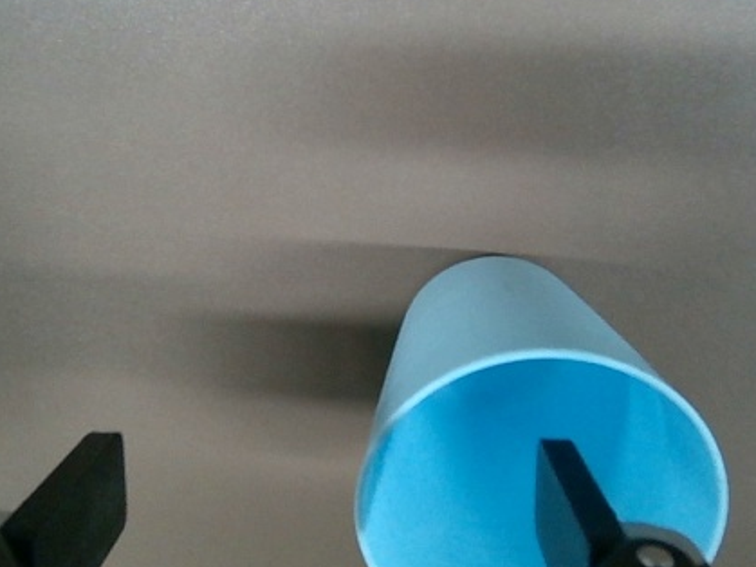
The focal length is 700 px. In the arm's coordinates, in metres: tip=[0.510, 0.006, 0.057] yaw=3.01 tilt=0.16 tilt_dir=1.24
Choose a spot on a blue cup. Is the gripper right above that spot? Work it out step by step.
Blue cup: pixel (435, 511)
Where the gripper would land: (350, 354)
Error right in the picture ≈ 0.025 m
Error up in the picture ≈ -0.020 m
Picture right, in the arm's axes = (cos(yaw), sin(yaw)) = (cos(3.01), sin(3.01)) = (-0.991, 0.131)
Picture up, in the arm's axes = (-sin(yaw), cos(yaw)) = (-0.131, -0.991)
Move = error right × picture right + error up × picture up = 0.025 × (-0.991, 0.131) + (-0.020) × (-0.131, -0.991) = (-0.022, 0.023) m
New position = tip + move = (0.510, 0.006) + (-0.022, 0.023) = (0.488, 0.029) m
Length of the move = √((-0.022)² + 0.023²) = 0.032 m
Lined up (within 0.02 m)? 0.032 ≥ 0.02, so no
